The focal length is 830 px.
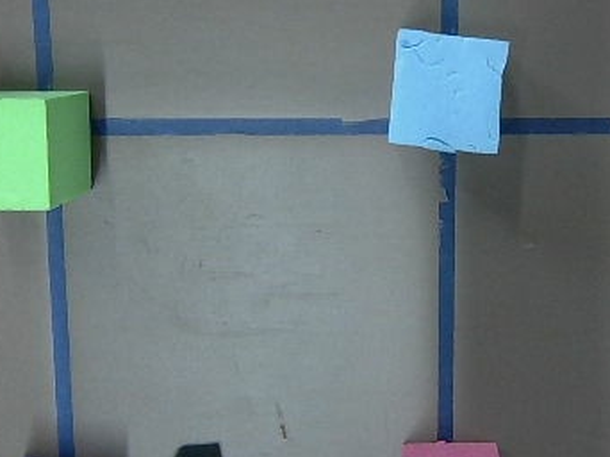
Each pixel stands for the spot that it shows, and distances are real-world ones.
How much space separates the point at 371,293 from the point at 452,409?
0.298 feet

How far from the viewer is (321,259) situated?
515 millimetres

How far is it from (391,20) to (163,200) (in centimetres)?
17.7

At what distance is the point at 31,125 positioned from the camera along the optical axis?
1.500ft

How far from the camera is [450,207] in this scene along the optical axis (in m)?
0.499

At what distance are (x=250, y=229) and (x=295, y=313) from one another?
0.059 meters

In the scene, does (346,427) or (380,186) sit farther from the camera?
(346,427)

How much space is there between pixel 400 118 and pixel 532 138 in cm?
10.2

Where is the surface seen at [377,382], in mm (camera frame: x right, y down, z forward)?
(46, 97, 528)

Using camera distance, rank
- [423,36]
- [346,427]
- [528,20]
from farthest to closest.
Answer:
1. [346,427]
2. [528,20]
3. [423,36]

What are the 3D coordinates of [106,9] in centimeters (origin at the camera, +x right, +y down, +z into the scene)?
(-11.7, -12.9, 49.8)

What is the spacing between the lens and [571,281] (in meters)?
0.500

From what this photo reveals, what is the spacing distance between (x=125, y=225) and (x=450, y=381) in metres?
0.223

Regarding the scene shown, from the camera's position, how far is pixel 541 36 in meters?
0.470

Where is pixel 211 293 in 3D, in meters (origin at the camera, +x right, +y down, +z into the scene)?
(-0.057, 0.040, 0.528)

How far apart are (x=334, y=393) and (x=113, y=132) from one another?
21.1 cm

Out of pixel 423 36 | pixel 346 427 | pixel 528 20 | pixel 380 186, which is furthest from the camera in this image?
pixel 346 427

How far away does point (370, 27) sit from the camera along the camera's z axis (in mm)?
482

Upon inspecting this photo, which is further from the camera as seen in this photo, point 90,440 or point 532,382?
point 90,440

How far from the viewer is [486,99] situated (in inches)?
16.65

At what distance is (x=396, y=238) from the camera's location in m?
0.507

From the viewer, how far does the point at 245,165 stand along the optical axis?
0.508 metres

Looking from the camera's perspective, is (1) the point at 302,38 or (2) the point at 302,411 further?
(2) the point at 302,411
